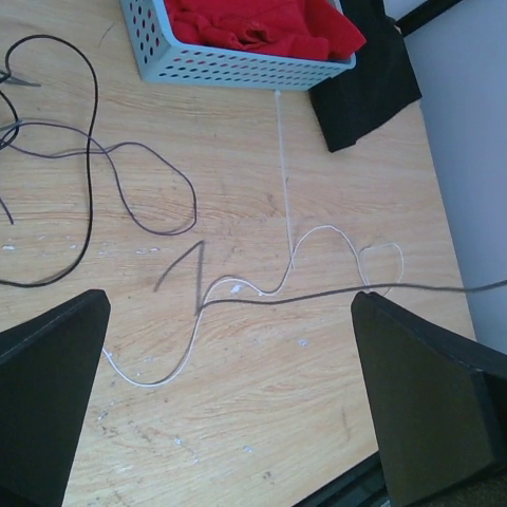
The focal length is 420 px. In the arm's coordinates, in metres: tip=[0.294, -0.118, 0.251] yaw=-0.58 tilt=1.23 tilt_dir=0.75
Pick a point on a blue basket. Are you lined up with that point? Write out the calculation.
Blue basket: at (167, 60)
Spot straight below the gripper: (50, 341)
Offset right in the image ≈ 0.067 m
Offset up in the image ≈ 0.270 m
Image right, in the arm's axes = (cos(yaw), sin(yaw)) = (cos(-0.58), sin(-0.58)) = (0.836, -0.548)
Image up, in the arm's axes = (-sin(yaw), cos(yaw)) = (0.548, 0.836)
Move = offset right × image right + offset up × image up = 0.067 × (0.836, -0.548) + 0.270 × (0.548, 0.836) = (0.204, 0.189) m
New position = tip + move = (0.294, -0.118) + (0.204, 0.189) = (0.498, 0.071) m
Distance to move = √(0.204² + 0.189²) = 0.278 m
Lined up (within 0.02 m)? 0.278 ≥ 0.02, so no
